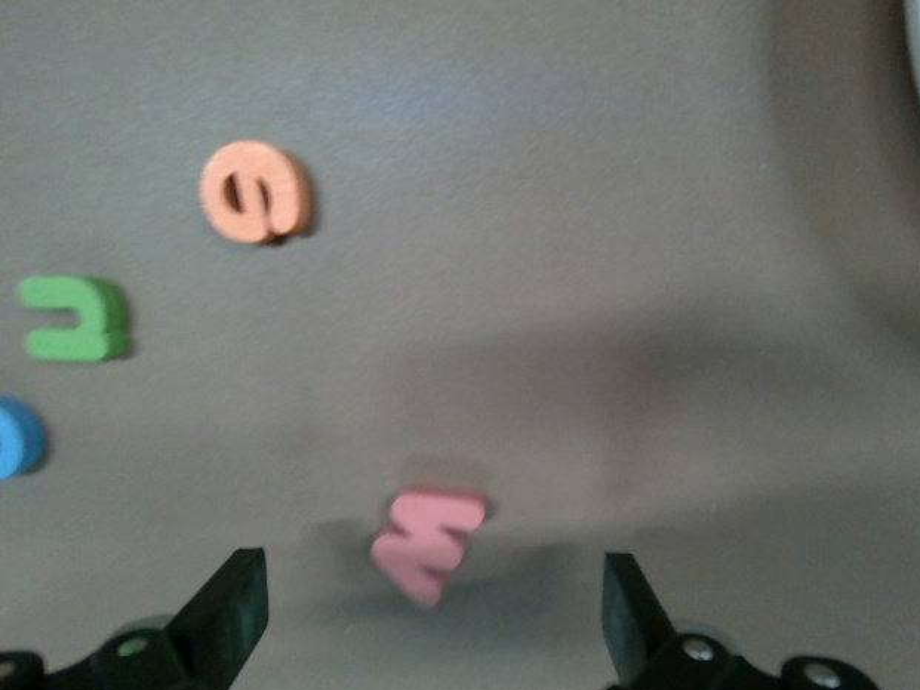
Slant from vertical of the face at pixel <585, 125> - 90°
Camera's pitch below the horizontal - 79°
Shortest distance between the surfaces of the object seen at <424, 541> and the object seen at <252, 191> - 7.6 cm
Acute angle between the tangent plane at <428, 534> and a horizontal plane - 3°
